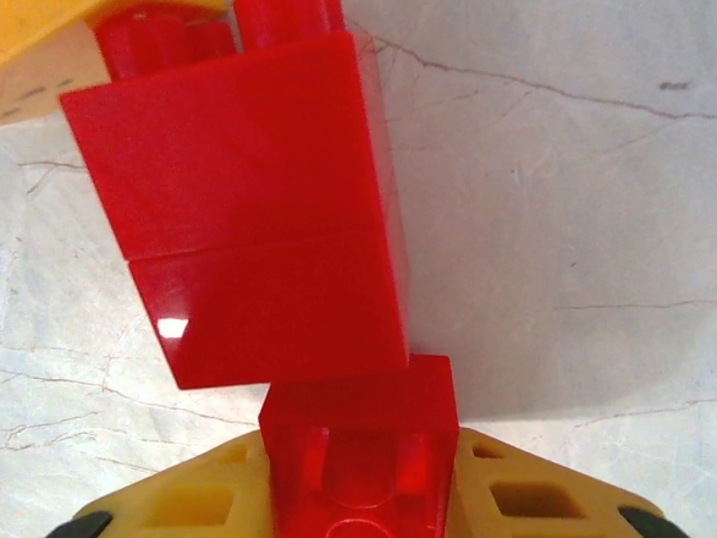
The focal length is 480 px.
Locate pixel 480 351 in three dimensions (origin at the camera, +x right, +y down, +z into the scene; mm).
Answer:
(24, 16, 94)

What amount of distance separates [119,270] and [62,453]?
5.9 centimetres

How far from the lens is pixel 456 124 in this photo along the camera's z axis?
7.6cm

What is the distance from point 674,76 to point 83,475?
152mm

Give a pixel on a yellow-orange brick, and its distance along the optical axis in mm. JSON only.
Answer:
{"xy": [54, 20], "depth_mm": 45}

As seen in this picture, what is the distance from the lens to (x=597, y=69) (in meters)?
0.071

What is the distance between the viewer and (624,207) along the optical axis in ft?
0.260

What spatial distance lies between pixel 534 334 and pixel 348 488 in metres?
0.044

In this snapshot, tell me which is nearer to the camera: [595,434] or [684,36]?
[684,36]

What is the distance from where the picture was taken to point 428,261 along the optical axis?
0.284 ft

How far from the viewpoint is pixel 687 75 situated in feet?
0.230

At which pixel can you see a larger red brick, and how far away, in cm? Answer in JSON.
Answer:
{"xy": [255, 228], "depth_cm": 5.3}

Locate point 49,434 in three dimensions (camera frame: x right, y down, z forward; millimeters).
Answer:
(-76, 41, 116)

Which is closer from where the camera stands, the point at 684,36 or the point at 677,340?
the point at 684,36

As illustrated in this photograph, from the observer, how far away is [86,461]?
0.390 ft

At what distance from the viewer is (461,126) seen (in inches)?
3.00

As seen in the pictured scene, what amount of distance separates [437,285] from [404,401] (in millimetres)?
22

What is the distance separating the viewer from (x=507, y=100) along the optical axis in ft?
0.243

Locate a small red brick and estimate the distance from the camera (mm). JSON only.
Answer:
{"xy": [359, 473], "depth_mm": 76}
